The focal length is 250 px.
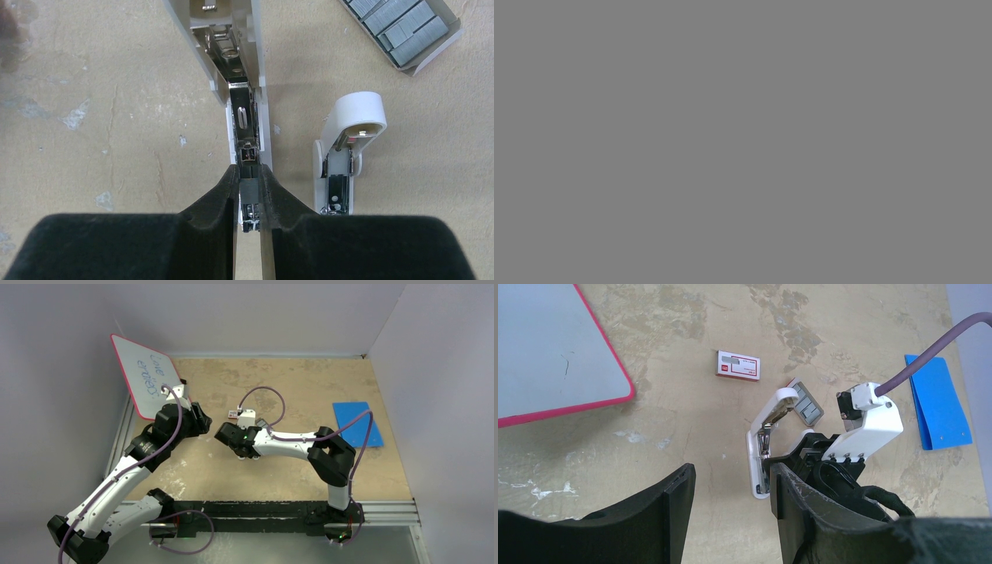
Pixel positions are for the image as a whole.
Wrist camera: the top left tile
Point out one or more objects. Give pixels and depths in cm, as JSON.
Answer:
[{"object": "staples", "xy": [249, 191], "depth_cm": 15.3}]

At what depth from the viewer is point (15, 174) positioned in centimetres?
20.7

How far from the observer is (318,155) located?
16.3 cm

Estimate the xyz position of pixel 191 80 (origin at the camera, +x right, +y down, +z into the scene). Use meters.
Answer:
(-0.044, -0.046, 0.183)

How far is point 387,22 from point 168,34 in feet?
0.483

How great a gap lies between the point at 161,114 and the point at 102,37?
6.9cm

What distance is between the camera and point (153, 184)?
20.0 cm

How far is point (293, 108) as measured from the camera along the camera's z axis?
0.596ft

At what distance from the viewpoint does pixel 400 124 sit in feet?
0.585

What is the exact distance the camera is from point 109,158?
7.82 inches

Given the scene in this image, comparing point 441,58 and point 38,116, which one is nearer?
point 441,58

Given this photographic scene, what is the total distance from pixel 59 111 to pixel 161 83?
0.280ft

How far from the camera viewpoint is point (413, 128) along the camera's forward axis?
178mm

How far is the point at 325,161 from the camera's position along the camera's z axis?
165mm

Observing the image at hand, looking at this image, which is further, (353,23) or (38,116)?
(38,116)

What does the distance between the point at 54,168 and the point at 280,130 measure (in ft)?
0.609

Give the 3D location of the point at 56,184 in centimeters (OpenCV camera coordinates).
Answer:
(-16.1, 3.3, 20.6)
